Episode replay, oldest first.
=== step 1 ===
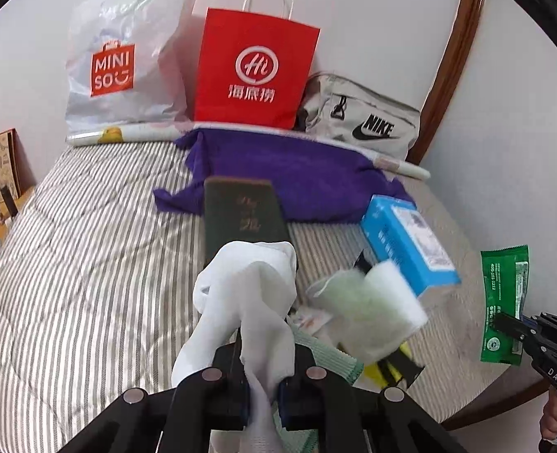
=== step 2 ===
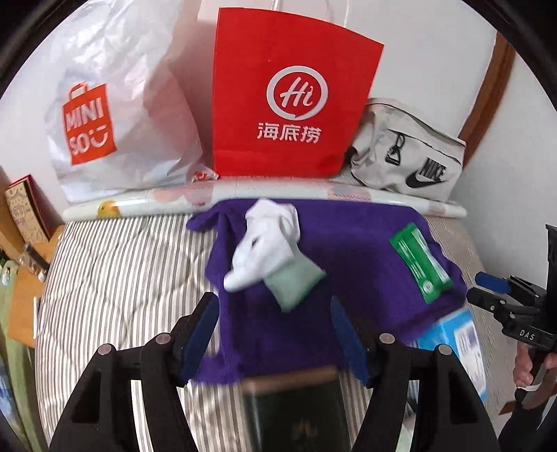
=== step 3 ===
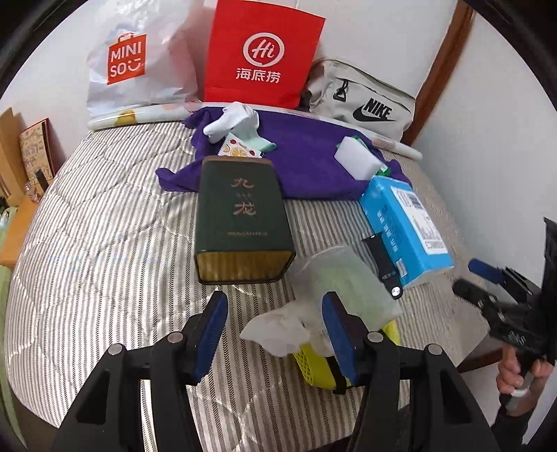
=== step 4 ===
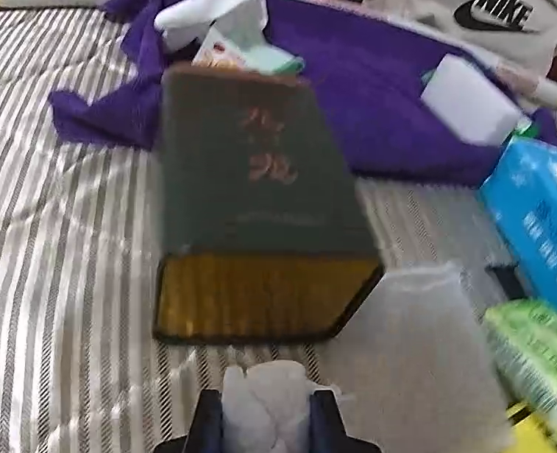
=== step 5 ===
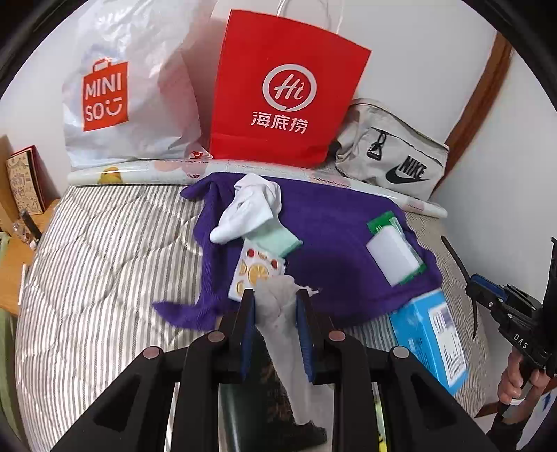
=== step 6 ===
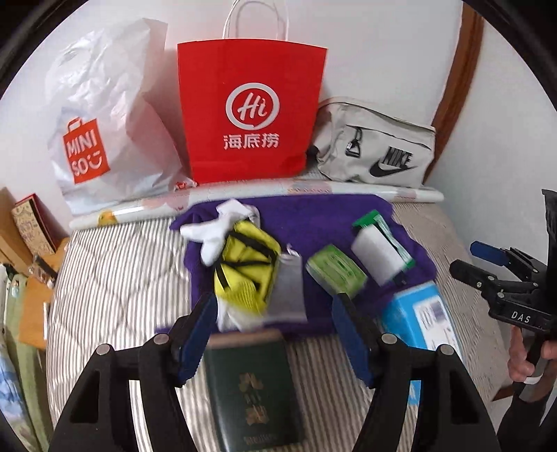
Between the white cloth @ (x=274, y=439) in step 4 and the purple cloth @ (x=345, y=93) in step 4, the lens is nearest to the white cloth.
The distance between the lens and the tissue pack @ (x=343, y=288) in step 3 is 7.1 in.
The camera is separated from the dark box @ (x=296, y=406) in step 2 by 4.9 in.
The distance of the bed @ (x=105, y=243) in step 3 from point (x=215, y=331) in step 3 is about 7.6 in.
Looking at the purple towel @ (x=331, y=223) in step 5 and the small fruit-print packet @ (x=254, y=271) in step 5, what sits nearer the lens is the small fruit-print packet.
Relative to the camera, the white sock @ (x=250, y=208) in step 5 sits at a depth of 8.8 in.
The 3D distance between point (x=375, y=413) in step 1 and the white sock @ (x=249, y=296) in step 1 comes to 2.5 in.
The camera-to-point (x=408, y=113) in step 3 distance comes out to 18.0 in.
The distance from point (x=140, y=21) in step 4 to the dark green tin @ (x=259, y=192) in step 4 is 8.6 in.
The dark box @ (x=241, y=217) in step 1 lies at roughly 9.0 in from the camera.
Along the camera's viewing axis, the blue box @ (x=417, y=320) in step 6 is 8.3 in out.
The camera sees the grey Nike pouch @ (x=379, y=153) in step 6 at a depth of 14.9 in.
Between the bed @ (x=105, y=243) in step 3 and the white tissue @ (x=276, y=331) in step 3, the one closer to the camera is the white tissue.
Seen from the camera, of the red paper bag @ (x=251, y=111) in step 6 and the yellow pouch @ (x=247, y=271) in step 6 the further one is the red paper bag.
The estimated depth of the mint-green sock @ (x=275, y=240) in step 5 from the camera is 10.6 in.
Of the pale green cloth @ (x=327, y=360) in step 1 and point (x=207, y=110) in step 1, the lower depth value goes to the pale green cloth @ (x=327, y=360) in step 1.
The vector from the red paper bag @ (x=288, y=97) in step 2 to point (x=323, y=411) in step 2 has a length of 13.7 in.
